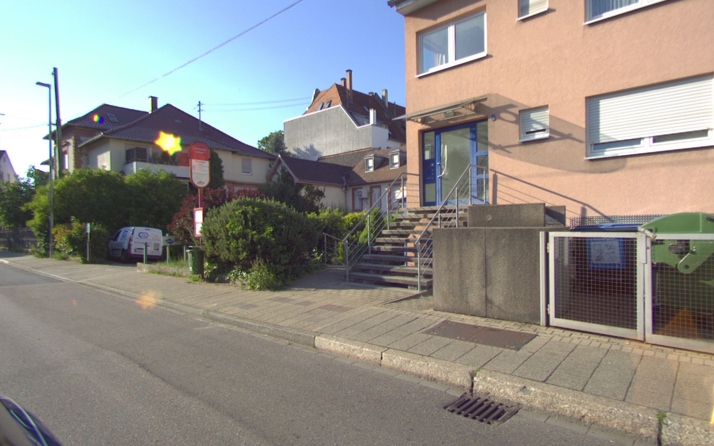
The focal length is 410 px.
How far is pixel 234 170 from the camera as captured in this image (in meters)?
33.8

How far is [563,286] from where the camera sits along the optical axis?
513cm

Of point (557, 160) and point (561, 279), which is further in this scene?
point (557, 160)

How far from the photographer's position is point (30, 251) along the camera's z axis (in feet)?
79.9

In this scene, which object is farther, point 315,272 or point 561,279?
point 315,272

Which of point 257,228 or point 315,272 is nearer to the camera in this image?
point 257,228

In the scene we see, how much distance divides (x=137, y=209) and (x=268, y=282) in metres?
17.8

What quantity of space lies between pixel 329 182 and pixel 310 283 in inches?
1078

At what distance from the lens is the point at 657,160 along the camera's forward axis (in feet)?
25.6

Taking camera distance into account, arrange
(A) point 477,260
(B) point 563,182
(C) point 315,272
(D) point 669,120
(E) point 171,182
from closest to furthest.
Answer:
(A) point 477,260
(D) point 669,120
(B) point 563,182
(C) point 315,272
(E) point 171,182

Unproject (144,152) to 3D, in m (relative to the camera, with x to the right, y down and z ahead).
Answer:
(-13.71, -4.41, 26.46)

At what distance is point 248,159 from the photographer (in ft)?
114

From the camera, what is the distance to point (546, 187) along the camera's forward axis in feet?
30.0

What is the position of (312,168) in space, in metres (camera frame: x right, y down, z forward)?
(-4.01, -4.71, 36.57)

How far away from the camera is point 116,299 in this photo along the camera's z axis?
9.40m

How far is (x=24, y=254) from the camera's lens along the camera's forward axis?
2531 centimetres

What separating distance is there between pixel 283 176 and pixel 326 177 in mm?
4008

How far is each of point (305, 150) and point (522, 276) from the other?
4640cm

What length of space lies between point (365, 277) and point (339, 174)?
100 ft

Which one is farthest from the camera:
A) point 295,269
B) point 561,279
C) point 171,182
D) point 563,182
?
point 171,182

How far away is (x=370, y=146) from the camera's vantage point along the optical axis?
43.3 metres

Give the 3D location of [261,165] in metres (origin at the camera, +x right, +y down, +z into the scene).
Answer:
(-8.37, -4.91, 35.81)

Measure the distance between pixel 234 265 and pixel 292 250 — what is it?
170 cm
